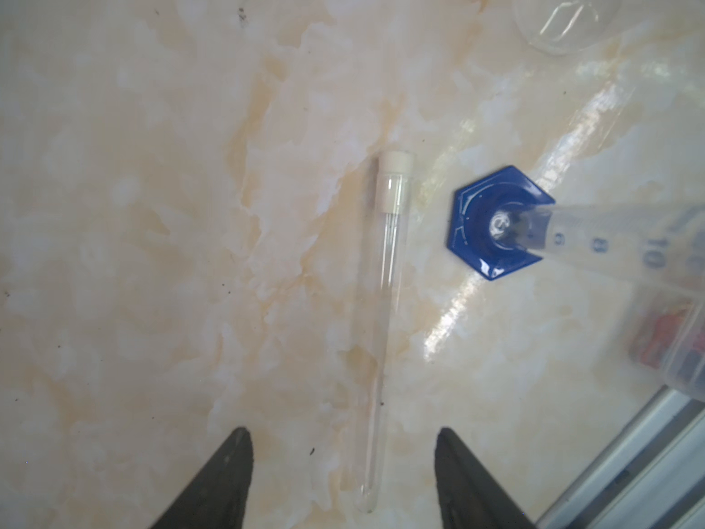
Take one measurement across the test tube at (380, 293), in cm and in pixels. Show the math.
Real size ≈ 16.8 cm
Endpoints: (358, 508), (396, 150)
Apparent size = sqrt((396 - 358)^2 + (508 - 150)^2) = 360 px
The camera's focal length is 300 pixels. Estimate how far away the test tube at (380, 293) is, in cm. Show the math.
Distance from the camera = focal length * real size / apparent size = 300 * 16.8 / 360 = 14.0 cm
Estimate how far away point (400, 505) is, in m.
0.158
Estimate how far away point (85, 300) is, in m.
0.154
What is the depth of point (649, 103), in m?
0.117
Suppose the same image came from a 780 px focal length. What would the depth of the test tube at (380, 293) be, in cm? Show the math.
Distance from the camera = focal length * real size / apparent size = 780 * 16.8 / 360 = 36.4 cm
